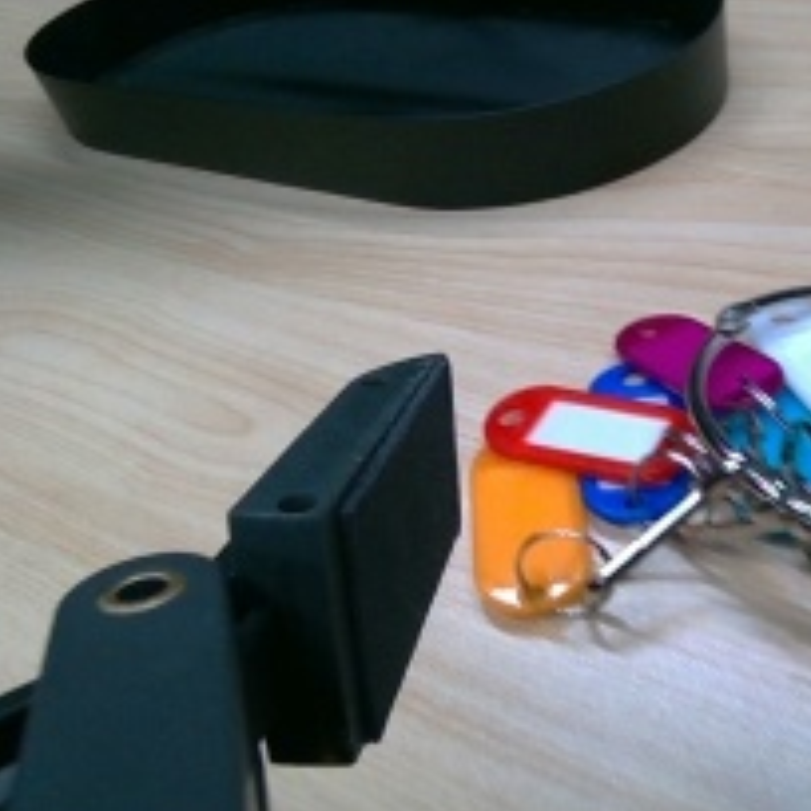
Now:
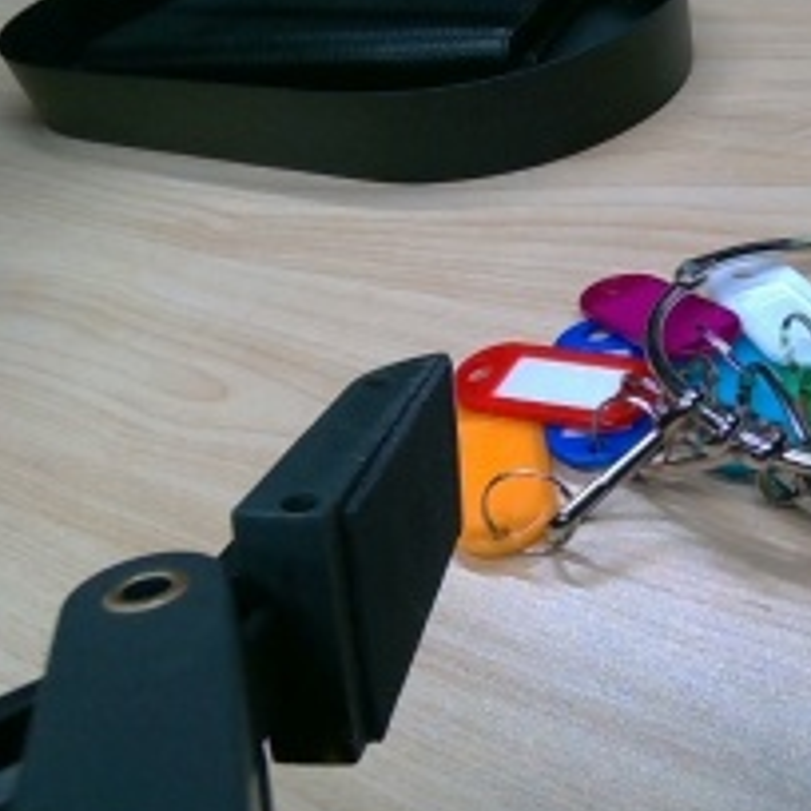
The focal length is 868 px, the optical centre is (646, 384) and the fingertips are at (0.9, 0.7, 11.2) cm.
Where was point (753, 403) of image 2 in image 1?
[797, 462]
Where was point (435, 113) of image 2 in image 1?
[468, 140]
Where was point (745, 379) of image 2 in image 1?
[790, 436]
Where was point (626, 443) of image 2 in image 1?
[666, 500]
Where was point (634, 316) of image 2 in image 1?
[673, 362]
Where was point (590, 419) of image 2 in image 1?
[629, 473]
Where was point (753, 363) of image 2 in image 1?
[799, 420]
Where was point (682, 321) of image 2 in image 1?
[724, 371]
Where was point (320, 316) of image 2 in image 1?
[347, 347]
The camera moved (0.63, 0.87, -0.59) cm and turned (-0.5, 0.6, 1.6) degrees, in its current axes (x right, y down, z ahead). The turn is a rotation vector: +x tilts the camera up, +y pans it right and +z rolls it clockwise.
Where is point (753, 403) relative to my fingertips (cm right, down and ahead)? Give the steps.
Same point in image 1: (797, 462)
Lens distortion: small
Without the rotation = (797, 462) rotated by (0.5, -0.6, -1.6) degrees = (790, 450)
Disparity in y = 450 - 403 = 47 px
Pixels from centre = 450 - 384 = 66 px
Depth = (focal length * move down - pixels from centre * move ahead) / disparity = (868 * 0.87 - 66 * (-0.59)) / 47 = (755.16 - (-38.94)) / 47 = 794.1 / 47 = 16.9 cm
Right of the camera = (x - centre x) * depth / focal length = (753 - 646) * 16.9 / 868 = 2.1 cm
Down from the camera = (y - centre y) * depth / focal length = (403 - 384) * 16.9 / 868 = 0.4 cm
Offset = (right, down, depth) - fingertips = (2.1, 0.4, 16.9) - (0.9, 0.7, 11.2) = (1.2, -0.3, 5.7) cm
If I closed now, would that point be between the fingertips? no
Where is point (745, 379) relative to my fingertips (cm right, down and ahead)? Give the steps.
Same point in image 1: (790, 436)
Lens distortion: small
Without the rotation = (790, 436) rotated by (0.5, -0.6, -1.6) degrees = (782, 424)
Disparity in y = 424 - 379 = 45 px
Pixels from centre = 424 - 384 = 40 px
Depth = (focal length * move down - pixels from centre * move ahead) / disparity = (868 * 0.87 - 40 * (-0.59)) / 45 = (755.16 - (-23.6)) / 45 = 778.76 / 45 = 17.3 cm
Right of the camera = (x - centre x) * depth / focal length = (745 - 646) * 17.3 / 868 = 2.0 cm
Down from the camera = (y - centre y) * depth / focal length = (379 - 384) * 17.3 / 868 = -0.1 cm
Offset = (right, down, depth) - fingertips = (2.0, -0.1, 17.3) - (0.9, 0.7, 11.2) = (1.1, -0.8, 6.1) cm
If I closed now, would that point be between the fingertips? no
